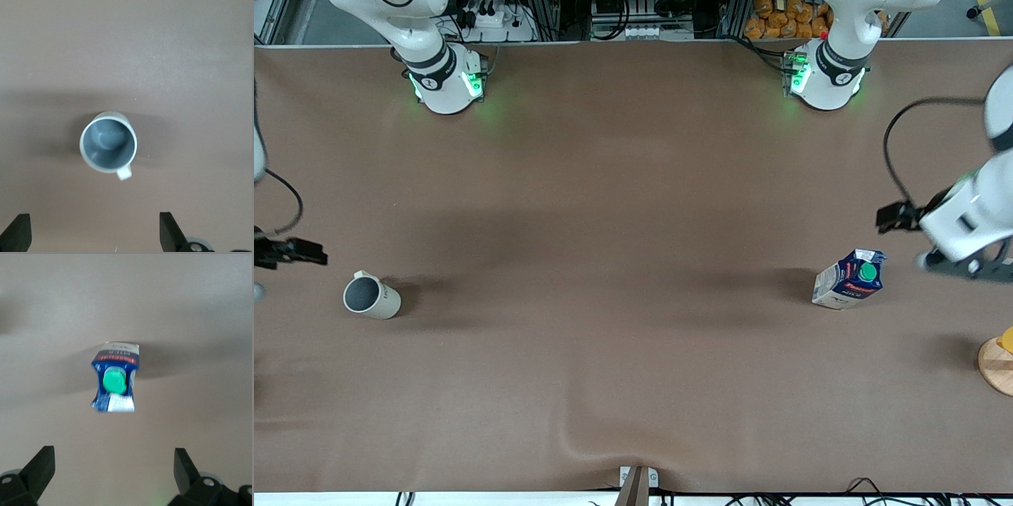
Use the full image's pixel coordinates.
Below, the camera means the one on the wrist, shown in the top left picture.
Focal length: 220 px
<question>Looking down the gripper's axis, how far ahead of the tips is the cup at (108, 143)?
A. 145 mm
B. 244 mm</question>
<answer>B.</answer>
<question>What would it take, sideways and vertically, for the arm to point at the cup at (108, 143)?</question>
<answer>9 mm right and 18 mm up</answer>
